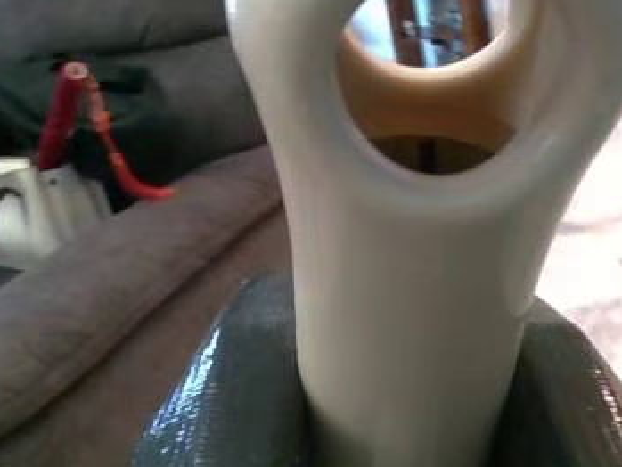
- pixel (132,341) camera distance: 87.9 centimetres
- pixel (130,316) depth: 87.2 centimetres
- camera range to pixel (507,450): 7.0 centimetres
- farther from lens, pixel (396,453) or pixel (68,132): pixel (68,132)
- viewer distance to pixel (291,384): 6.4 centimetres
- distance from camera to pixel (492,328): 6.3 centimetres
